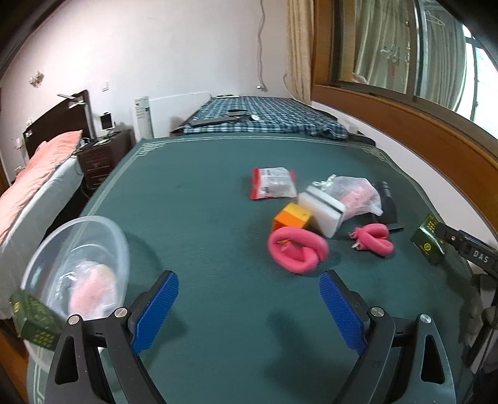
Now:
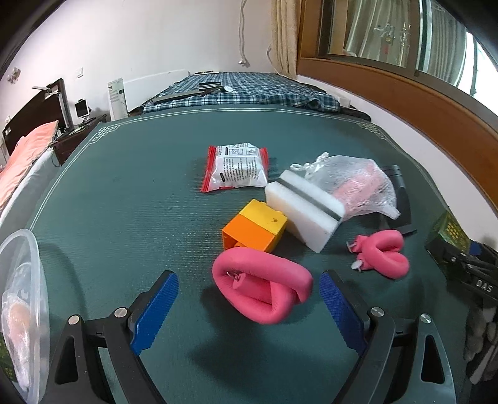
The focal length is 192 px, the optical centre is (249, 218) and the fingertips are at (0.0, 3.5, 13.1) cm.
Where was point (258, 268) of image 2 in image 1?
[298, 236]
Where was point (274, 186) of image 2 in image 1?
[303, 194]
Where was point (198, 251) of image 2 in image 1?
[254, 235]
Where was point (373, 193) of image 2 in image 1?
[365, 200]
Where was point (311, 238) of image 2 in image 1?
[325, 227]
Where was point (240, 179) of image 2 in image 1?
[278, 191]
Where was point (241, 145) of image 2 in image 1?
[277, 169]
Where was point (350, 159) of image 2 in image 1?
[350, 178]
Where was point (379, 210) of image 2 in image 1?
[370, 211]
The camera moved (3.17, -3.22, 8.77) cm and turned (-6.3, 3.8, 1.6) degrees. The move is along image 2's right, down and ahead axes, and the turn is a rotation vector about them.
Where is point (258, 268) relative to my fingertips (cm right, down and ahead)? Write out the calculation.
Same point in image 1: (298, 236)
Lens distortion: small
With the camera's turn undone = (298, 236) rotated by (6.3, -3.8, -1.6) degrees = (285, 214)
Disparity in y = 214 - 268 = -54 px
Pixels from centre = 214 - 218 = -4 px
Depth = (focal length · move down - pixels from centre · move ahead) / disparity = (192 · (-3.22) - (-4) · 8.77) / (-54) = (-618.24 - (-35.08)) / (-54) = -583.16 / (-54) = 10.8 cm
Right of the camera = (x - centre x) · depth / focal length = (258 - 249) · 10.8 / 192 = 0.5 cm
Down from the camera = (y - centre y) · depth / focal length = (268 - 218) · 10.8 / 192 = 2.8 cm
Offset = (right, down, depth) - fingertips = (0.5, 2.8, 10.8) - (0.0, 3.5, 13.1) = (0.5, -0.7, -2.3) cm
Between the fingers? maybe
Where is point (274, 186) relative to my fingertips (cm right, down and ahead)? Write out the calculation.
Same point in image 1: (303, 194)
Lens distortion: too large to triangulate
Depth ≈ 13.8 cm
Right of the camera = (x - centre x) · depth / focal length = (274 - 249) · 13.8 / 192 = 1.8 cm
Down from the camera = (y - centre y) · depth / focal length = (186 - 218) · 13.8 / 192 = -2.3 cm
Offset = (right, down, depth) - fingertips = (1.8, -2.3, 13.8) - (0.0, 3.5, 13.1) = (1.8, -5.8, 0.7) cm
Between the fingers? no
